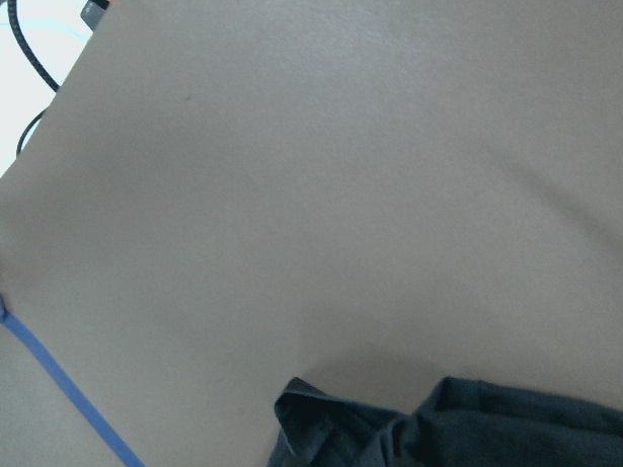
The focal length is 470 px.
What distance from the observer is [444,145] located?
22.6 cm

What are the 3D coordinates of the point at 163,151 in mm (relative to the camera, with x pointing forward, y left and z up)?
(272, 86, 48)

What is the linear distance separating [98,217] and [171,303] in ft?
0.236

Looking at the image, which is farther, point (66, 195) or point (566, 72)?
point (66, 195)

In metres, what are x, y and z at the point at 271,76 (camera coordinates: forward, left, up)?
(0.252, 0.021, 0.085)

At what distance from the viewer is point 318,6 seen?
0.244 meters

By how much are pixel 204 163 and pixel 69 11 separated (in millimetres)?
273

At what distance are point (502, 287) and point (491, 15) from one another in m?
0.127

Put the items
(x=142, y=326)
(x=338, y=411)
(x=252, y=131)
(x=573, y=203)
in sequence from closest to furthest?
1. (x=573, y=203)
2. (x=338, y=411)
3. (x=252, y=131)
4. (x=142, y=326)

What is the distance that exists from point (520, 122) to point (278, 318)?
0.503 feet

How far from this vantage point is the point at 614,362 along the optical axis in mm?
203

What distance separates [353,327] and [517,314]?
0.077 meters

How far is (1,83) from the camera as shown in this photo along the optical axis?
17.54 inches

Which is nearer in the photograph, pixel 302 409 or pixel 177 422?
pixel 302 409

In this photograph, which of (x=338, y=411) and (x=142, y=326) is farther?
(x=142, y=326)

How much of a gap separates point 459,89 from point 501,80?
0.75 inches

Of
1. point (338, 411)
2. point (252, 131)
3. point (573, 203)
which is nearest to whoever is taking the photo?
point (573, 203)

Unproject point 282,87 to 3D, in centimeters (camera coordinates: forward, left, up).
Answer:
(25.0, 1.6, 7.8)

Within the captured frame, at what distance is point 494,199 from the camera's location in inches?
8.61

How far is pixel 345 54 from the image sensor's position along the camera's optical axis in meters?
0.240

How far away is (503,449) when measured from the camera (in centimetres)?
20.4

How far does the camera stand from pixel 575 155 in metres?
0.209

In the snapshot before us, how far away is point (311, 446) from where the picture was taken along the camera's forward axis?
0.236 metres
